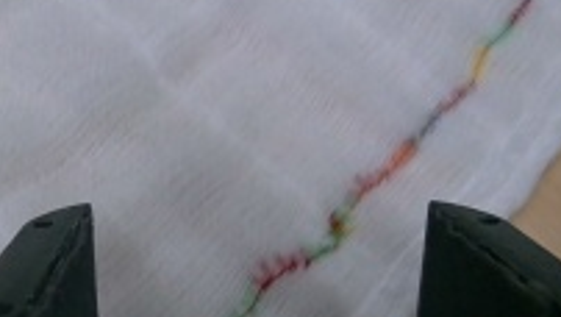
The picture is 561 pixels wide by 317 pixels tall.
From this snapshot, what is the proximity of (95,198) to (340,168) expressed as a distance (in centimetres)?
5.5

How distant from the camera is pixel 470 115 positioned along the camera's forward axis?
0.156m

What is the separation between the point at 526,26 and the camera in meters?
0.175

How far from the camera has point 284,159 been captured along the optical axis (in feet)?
0.450

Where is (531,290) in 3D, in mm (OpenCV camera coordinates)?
(29, 16, 73)

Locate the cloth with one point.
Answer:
(109, 79)

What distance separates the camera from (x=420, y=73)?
6.23 inches

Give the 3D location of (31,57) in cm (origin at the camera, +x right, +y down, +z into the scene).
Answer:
(-5.6, -2.3, 13.2)

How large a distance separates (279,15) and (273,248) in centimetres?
6.2

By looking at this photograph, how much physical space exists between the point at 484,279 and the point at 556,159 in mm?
87

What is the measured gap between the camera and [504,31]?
172 mm

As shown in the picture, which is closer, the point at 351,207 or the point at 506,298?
the point at 506,298

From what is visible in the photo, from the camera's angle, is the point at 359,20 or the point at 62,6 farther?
the point at 359,20

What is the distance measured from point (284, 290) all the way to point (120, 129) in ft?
0.162

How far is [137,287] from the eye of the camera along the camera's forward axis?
0.116 metres

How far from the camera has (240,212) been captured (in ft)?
0.422

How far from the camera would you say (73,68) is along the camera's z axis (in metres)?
0.133

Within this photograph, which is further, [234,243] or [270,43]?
[270,43]
